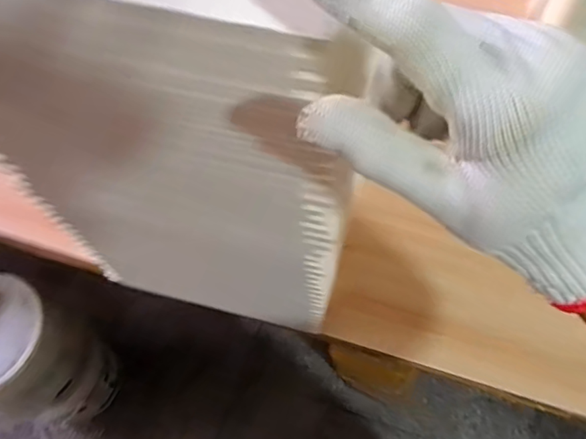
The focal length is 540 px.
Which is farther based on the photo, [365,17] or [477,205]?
[477,205]

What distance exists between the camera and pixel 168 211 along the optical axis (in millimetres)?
636

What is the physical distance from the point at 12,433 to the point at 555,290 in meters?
1.574

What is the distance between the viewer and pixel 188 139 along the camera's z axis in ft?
1.106

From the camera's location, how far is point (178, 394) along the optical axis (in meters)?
1.460

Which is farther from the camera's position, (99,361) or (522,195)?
(99,361)

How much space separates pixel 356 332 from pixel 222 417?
0.912 metres

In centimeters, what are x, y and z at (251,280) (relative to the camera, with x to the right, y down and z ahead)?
(-5.2, 7.7, 69.1)

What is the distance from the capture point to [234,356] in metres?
1.470

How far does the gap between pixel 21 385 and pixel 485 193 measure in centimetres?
114.9

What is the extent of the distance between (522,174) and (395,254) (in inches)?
22.40

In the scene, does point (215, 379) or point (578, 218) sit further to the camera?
point (215, 379)

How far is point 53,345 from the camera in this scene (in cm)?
111.5

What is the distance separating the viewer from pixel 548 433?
4.377ft

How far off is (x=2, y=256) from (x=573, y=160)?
1.762 m

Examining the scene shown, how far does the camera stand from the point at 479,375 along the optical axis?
610 millimetres

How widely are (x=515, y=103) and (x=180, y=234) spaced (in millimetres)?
530

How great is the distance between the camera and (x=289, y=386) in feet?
4.727

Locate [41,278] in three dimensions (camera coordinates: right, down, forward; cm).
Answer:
(-73.6, 17.2, 162.1)

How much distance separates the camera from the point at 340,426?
1422mm

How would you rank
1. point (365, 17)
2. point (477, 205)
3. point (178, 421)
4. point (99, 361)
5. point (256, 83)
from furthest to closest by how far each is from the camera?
point (178, 421) → point (99, 361) → point (256, 83) → point (477, 205) → point (365, 17)

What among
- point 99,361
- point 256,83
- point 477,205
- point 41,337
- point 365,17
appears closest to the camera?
point 365,17

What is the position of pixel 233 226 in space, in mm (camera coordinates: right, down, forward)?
(-72, 8, 665)
